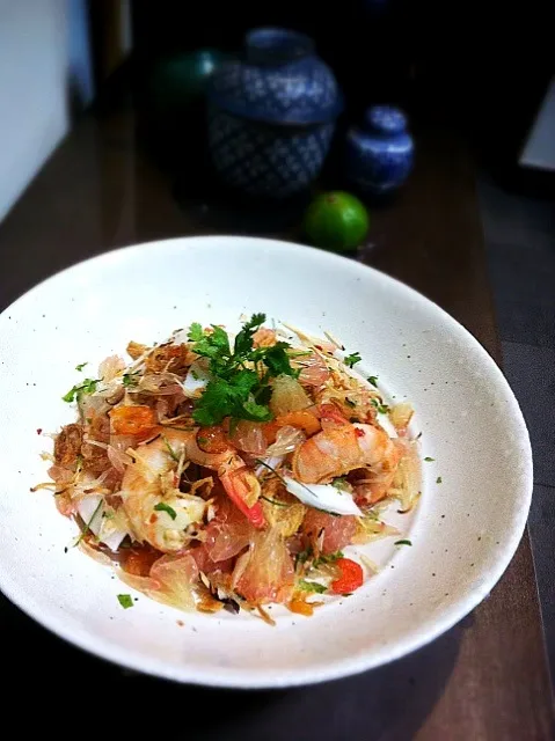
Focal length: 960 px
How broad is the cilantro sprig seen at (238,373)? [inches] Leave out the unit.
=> 2.2
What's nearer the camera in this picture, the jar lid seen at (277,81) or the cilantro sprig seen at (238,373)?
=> cilantro sprig
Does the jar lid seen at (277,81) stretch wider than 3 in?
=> yes
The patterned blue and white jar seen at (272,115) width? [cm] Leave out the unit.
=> 9.7
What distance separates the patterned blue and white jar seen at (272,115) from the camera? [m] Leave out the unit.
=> 0.710
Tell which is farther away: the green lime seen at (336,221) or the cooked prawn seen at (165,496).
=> green lime
